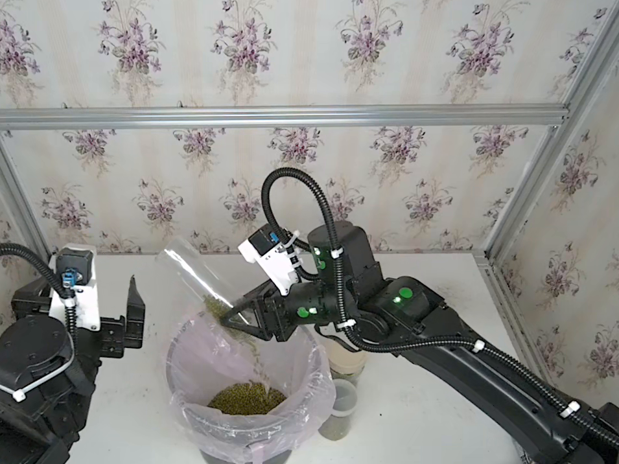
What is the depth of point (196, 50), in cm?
90.3
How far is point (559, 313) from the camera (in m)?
1.059
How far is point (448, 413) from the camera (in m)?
0.953
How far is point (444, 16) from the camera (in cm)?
86.0
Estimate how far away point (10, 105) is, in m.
0.957
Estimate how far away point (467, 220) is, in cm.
121.4
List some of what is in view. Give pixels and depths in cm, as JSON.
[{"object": "aluminium frame crossbar", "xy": [439, 113], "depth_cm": 97.1}, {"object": "open clear jar", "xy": [345, 392], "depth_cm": 87.8}, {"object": "mesh bin with plastic bag", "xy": [207, 356], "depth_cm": 82.8}, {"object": "mung beans in bin", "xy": [250, 398], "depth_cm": 93.0}]
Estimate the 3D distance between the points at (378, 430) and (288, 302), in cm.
44.3
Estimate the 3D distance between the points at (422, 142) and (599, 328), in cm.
52.4
